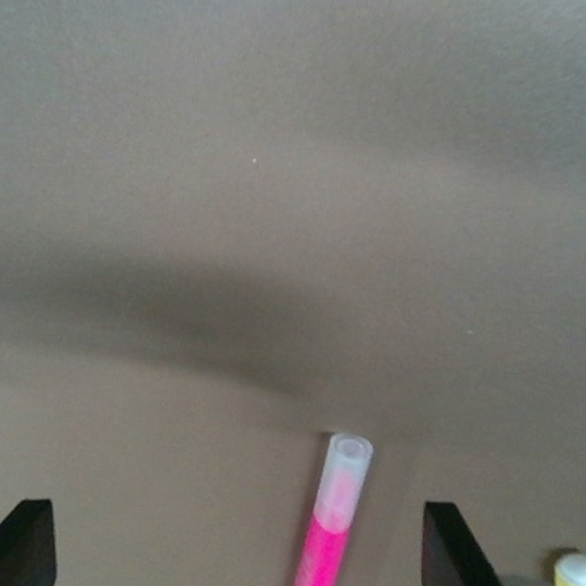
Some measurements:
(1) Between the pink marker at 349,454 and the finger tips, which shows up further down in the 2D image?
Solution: the finger tips
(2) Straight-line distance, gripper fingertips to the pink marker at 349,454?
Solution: approx 6.8 cm
